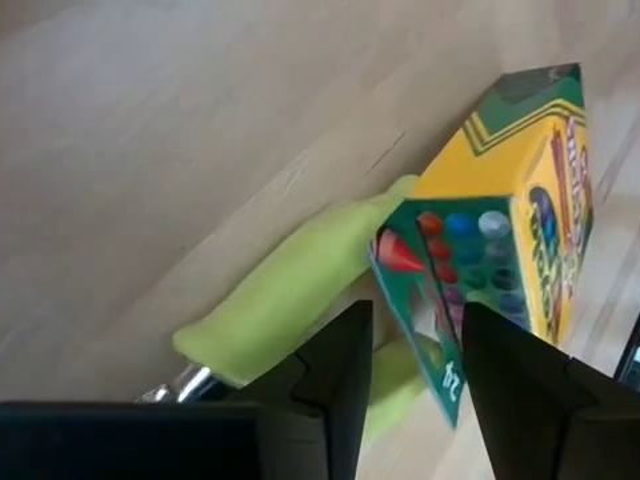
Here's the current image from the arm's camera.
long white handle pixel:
not found
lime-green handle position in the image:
[291, 288]
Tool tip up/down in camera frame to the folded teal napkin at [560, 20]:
not in view
